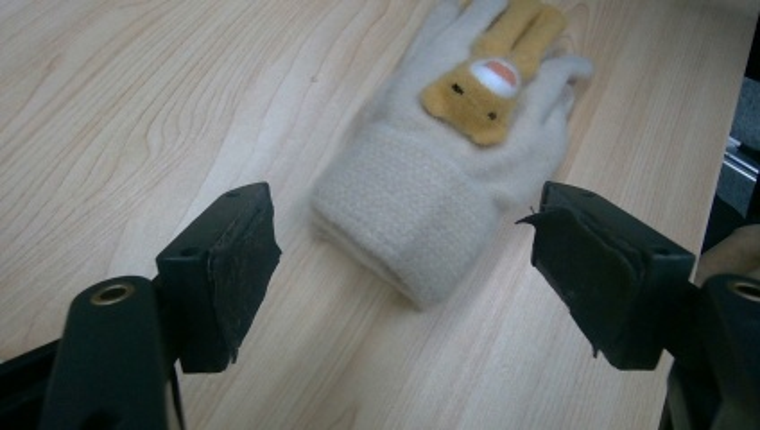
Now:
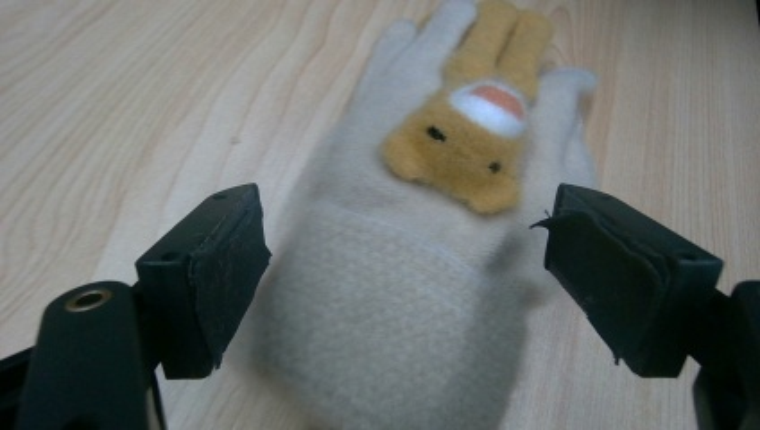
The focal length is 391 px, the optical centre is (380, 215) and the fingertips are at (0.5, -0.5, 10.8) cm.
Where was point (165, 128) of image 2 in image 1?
[266, 62]
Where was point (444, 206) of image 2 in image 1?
[456, 136]
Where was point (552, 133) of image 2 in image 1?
[540, 101]
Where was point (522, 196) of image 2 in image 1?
[508, 137]
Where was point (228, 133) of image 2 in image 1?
[309, 73]
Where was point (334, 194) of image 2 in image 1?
[387, 119]
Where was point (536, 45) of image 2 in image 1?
[548, 36]
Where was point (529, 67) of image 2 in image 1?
[536, 52]
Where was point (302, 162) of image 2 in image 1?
[361, 100]
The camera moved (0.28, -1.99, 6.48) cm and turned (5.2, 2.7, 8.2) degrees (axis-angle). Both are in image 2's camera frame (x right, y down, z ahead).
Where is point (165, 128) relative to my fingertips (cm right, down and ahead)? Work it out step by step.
In image 1: (266, 62)
Lens distortion: small
Without the rotation = (266, 62) rotated by (-5.2, -2.7, -8.2) degrees = (231, 118)
Disparity in x = 231 - 165 = 66 px
Pixels from centre = 231 - 380 = -149 px
Depth = (focal length * move right - pixels from centre * move ahead) / disparity = (391 * 0.28 - (-149) * 6.48) / 66 = (109.48 - (-965.52)) / 66 = 1075 / 66 = 16.3 cm
Right of the camera = (x - centre x) * depth / focal length = (165 - 380) * 16.3 / 391 = -9.0 cm
Down from the camera = (y - centre y) * depth / focal length = (128 - 215) * 16.3 / 391 = -3.6 cm
Offset = (right, down, depth) - fingertips = (-9.0, -3.6, 16.3) - (0.5, -0.5, 10.8) = (-9.5, -3.1, 5.5) cm
Is that point where the fingertips would close? no
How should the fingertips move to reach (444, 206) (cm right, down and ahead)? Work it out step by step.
In image 1: (456, 136)
Lens distortion: small
Without the rotation = (456, 136) rotated by (-5.2, -2.7, -8.2) degrees = (427, 164)
Disparity in y = 164 - 206 = -42 px
Pixels from centre = 164 - 215 = -51 px
Depth = (focal length * move down - pixels from centre * move ahead) / disparity = (391 * (-1.99) - (-51) * 6.48) / (-42) = (-778.09 - (-330.48)) / (-42) = -447.61 / (-42) = 10.7 cm
Right of the camera = (x - centre x) * depth / focal length = (444 - 380) * 10.7 / 391 = 1.8 cm
Down from the camera = (y - centre y) * depth / focal length = (206 - 215) * 10.7 / 391 = -0.2 cm
Offset = (right, down, depth) - fingertips = (1.8, -0.2, 10.7) - (0.5, -0.5, 10.8) = (1.3, 0.3, -0.1) cm
Is that point where the fingertips would close? yes
